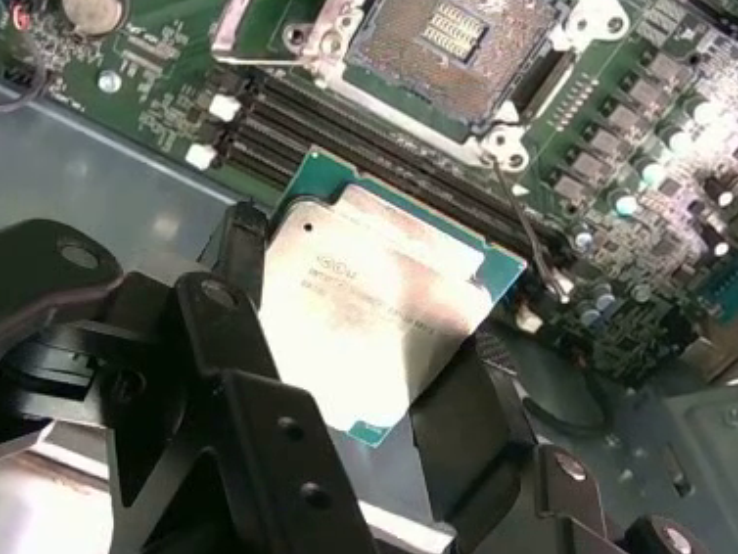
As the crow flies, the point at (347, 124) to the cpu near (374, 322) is 15.1 cm.
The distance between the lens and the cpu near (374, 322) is 15.5 cm.
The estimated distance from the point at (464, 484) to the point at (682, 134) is 20.1 cm.
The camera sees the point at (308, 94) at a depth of 28.5 cm.
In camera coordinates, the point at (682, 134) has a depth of 29.3 cm.
